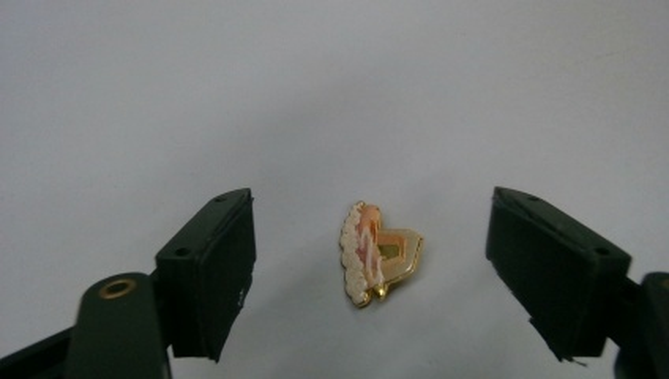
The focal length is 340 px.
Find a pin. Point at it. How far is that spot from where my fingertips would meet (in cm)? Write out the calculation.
Where the fingertips would meet: pixel (363, 212), depth ≈ 11.4 cm
Pin: pixel (379, 250), depth ≈ 12.5 cm
Ahead = object depth - fingertip depth = 12.5 - 11.4 = 1.1 cm
Right of the fingertips ≈ 0.7 cm
Down from the fingertips ≈ 1.5 cm
Straight-line distance = √(ahead² + right² + down²) = √(1.1² + 0.7² + 1.5²) = 2.0 cm
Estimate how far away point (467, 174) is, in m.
0.147
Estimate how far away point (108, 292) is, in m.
0.065
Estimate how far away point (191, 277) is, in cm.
6.5
